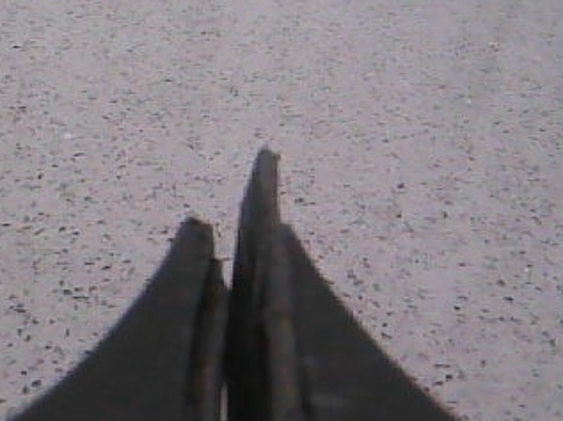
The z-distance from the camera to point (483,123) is 36.6 centimeters.
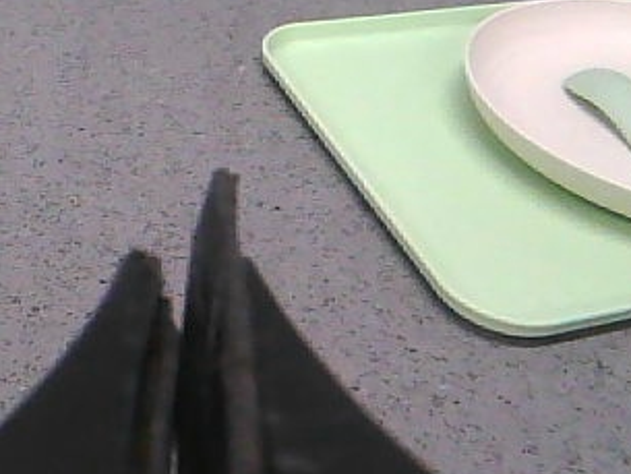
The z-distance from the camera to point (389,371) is 41.3 centimeters.
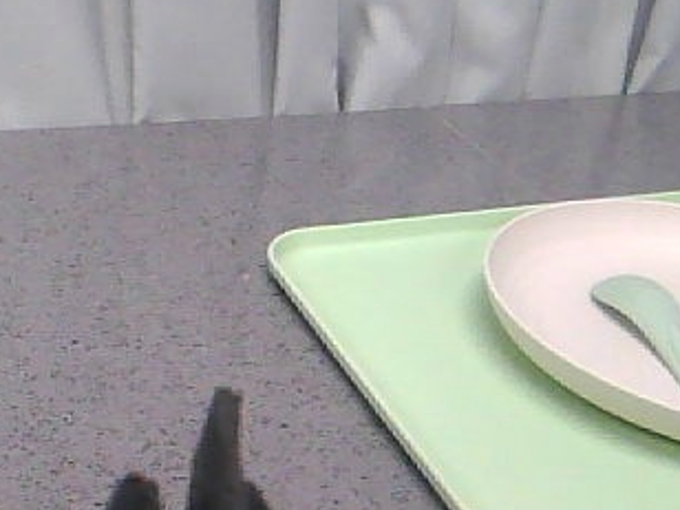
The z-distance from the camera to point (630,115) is 90.3 centimeters.
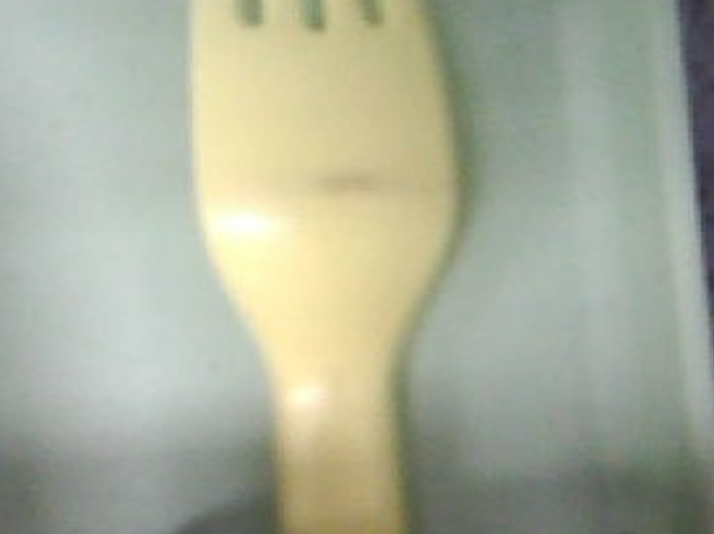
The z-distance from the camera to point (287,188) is 12.6 centimeters.
